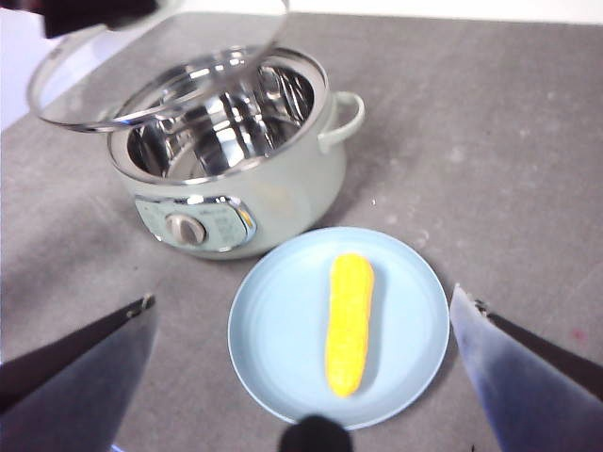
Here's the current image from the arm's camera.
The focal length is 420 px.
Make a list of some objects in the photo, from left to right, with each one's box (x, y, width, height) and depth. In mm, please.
light blue plate: [228, 227, 220, 202], 413 mm
yellow toy corn: [325, 253, 49, 144], 390 mm

